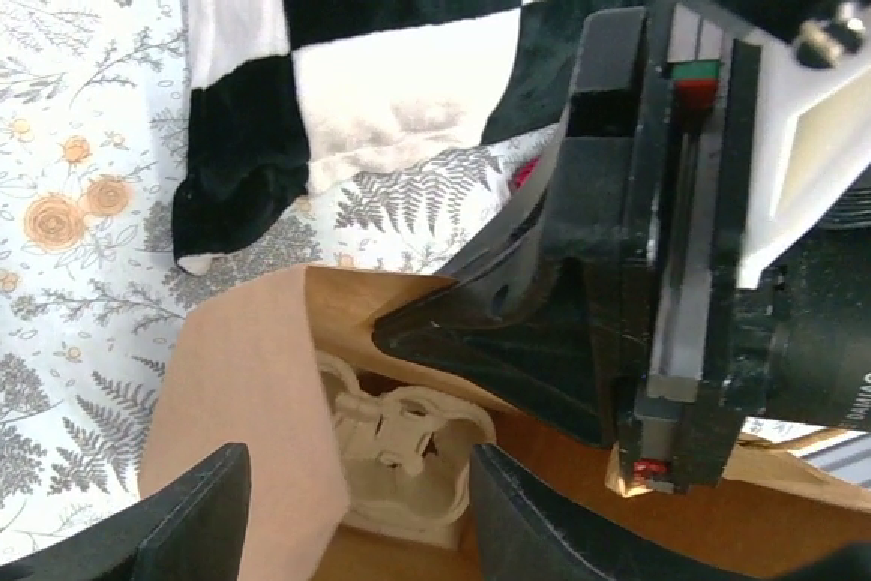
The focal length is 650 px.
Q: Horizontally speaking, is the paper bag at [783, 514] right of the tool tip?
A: Yes.
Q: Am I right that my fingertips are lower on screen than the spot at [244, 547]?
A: No.
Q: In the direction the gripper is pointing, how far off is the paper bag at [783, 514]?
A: 0.029 meters from the fingertips.
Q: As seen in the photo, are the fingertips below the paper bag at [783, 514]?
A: No.
